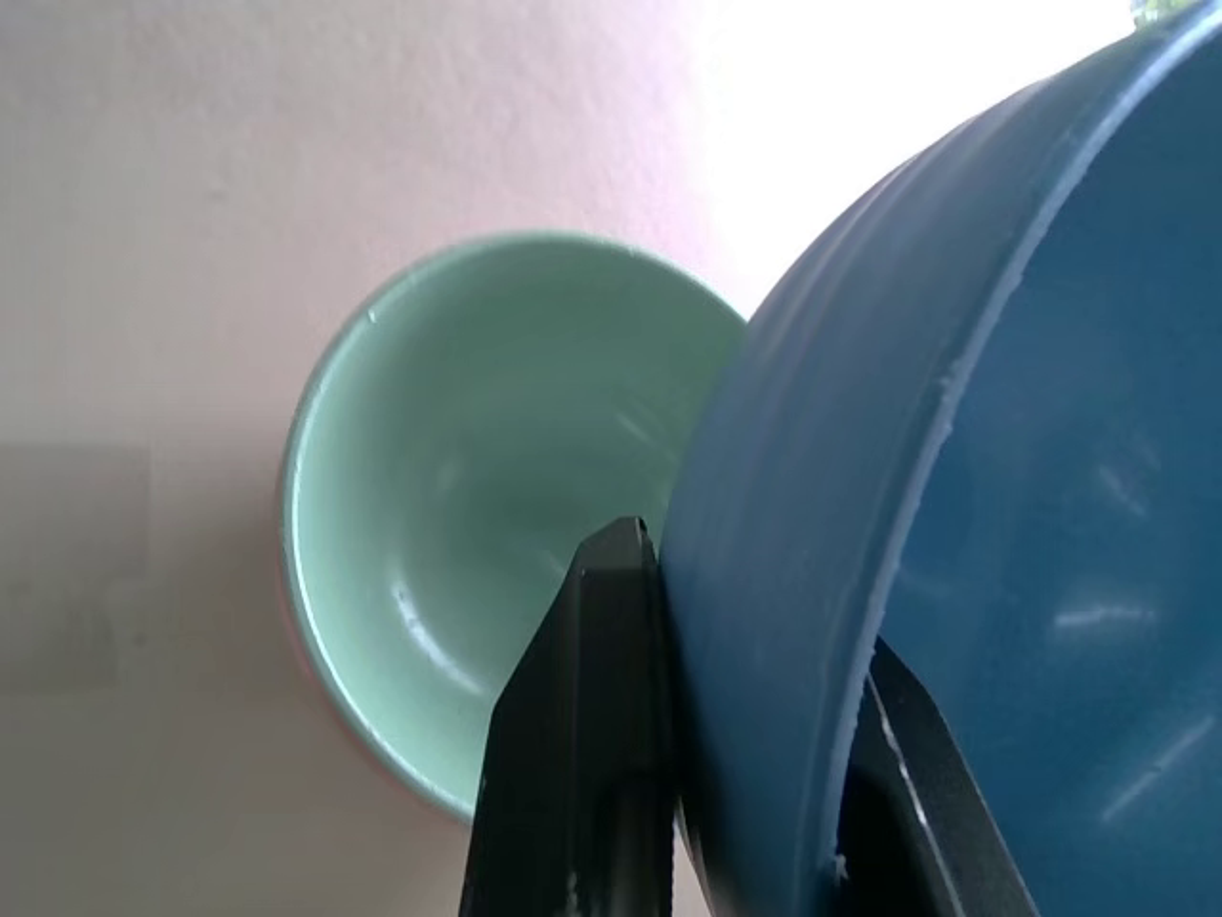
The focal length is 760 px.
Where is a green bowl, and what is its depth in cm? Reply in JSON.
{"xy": [401, 539], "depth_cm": 16.7}
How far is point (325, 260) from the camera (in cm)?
20.4
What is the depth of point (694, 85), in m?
0.30
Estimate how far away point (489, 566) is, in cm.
18.1
